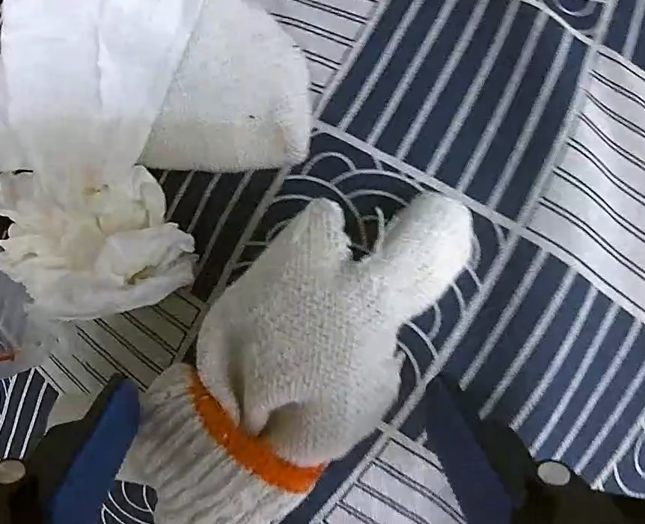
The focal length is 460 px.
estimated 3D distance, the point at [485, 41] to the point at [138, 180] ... 11.9 centimetres.
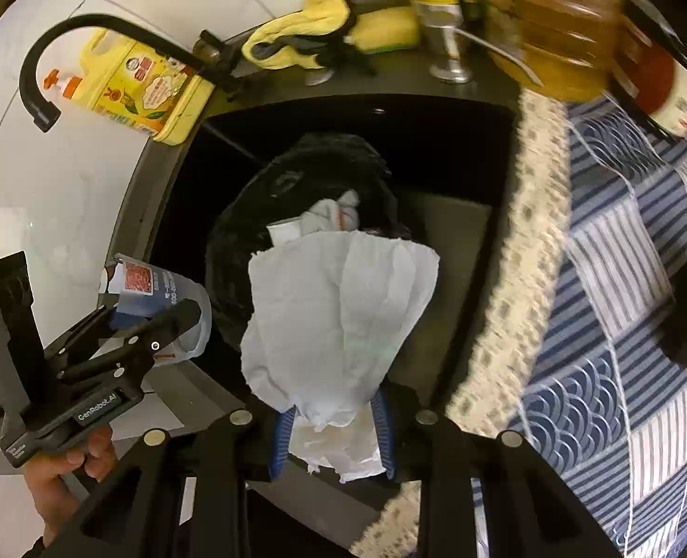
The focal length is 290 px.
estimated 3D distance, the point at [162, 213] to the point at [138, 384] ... 31.6 centimetres.
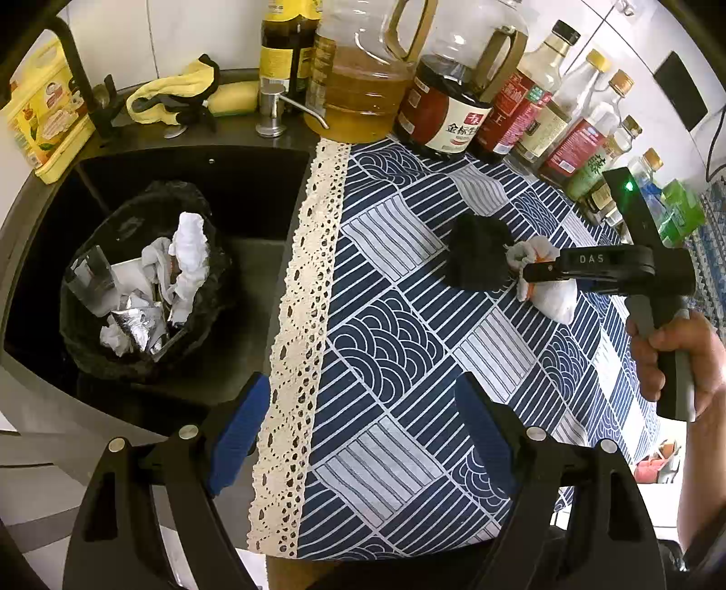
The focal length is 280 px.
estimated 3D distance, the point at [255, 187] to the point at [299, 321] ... 21.8 centimetres.
